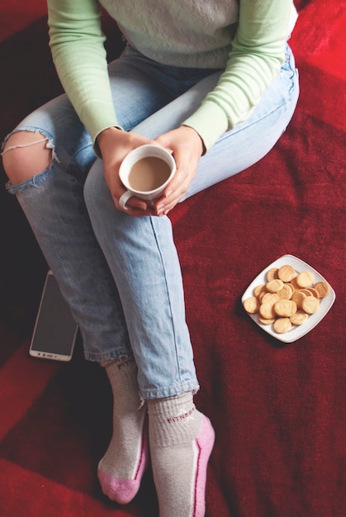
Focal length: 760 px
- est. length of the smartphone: 0.16 meters
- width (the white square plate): 0.13 meters
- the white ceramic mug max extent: 0.10 meters
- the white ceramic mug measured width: 0.07 meters
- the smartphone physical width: 0.08 meters
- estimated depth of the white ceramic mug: 1.05 meters
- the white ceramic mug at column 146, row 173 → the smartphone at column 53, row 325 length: 0.45 meters
